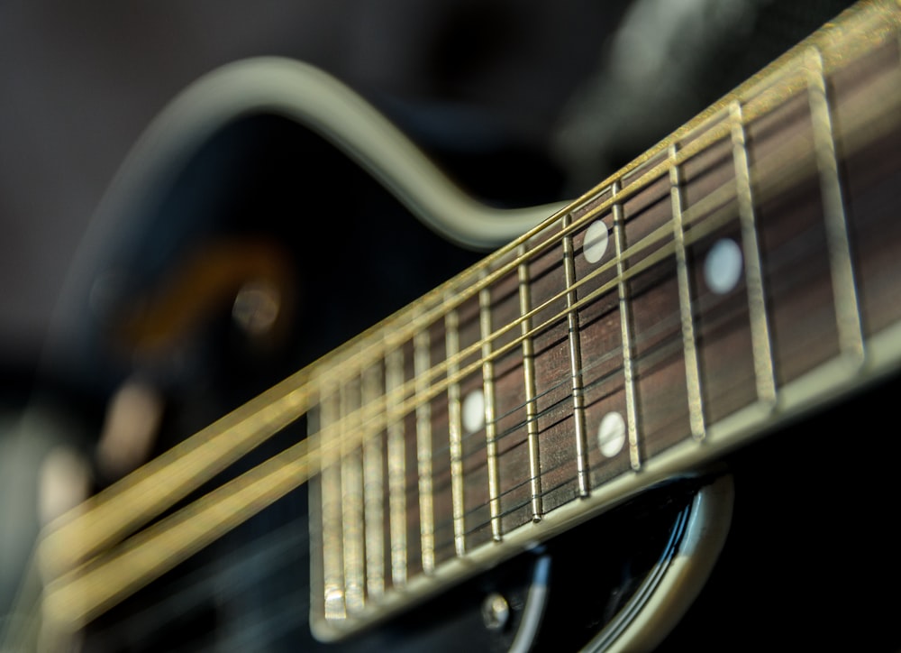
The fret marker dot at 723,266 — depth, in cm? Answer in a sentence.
It's 16.6 cm away.

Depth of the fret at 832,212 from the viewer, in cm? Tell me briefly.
Looks like 15.6 cm.

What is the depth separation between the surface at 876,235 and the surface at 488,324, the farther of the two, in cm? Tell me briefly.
Looks like 4.7 cm.

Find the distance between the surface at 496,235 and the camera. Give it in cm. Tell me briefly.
About 21.0 cm from the camera.

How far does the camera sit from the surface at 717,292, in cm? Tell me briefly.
Maybe 16.6 cm.

